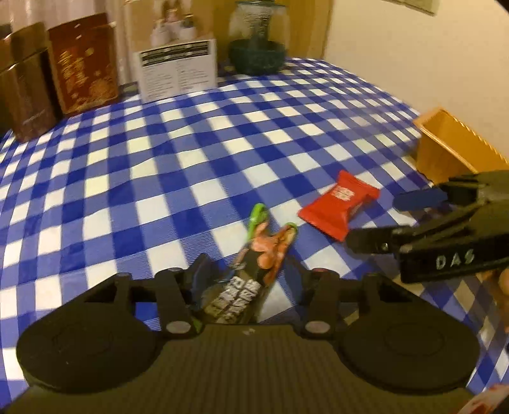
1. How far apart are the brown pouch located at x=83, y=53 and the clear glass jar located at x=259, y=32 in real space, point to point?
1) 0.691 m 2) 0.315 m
2
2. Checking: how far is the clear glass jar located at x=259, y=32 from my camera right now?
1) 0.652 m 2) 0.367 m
2
